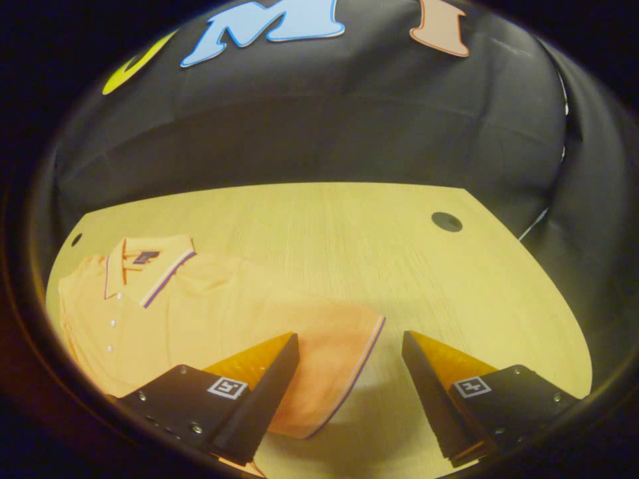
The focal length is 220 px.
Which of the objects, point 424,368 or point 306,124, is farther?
point 306,124

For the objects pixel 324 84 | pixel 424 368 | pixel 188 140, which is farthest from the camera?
pixel 188 140

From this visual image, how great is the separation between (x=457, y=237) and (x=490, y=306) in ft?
0.427

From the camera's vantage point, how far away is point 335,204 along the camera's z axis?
325 millimetres

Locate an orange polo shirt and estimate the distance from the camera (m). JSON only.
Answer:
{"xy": [191, 313], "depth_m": 0.162}

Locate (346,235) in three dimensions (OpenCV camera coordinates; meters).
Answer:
(0.033, -0.005, 0.262)

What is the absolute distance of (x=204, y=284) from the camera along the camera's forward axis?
0.193 m

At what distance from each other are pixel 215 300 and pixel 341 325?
119 mm

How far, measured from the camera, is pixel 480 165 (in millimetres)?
359

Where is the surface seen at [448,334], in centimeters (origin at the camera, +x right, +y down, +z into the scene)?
(11.1, 9.6, 14.5)

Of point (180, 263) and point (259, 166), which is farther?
point (259, 166)

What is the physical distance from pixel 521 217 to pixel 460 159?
0.252 meters

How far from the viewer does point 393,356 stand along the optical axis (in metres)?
0.137

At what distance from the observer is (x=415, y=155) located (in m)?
0.374

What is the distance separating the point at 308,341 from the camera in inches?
6.02

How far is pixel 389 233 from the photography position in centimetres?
26.3

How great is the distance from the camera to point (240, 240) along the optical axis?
258mm

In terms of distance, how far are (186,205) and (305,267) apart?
284 millimetres

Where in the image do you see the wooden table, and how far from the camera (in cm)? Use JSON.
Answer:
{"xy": [391, 253], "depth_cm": 23.5}

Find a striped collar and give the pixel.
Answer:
(148, 269)
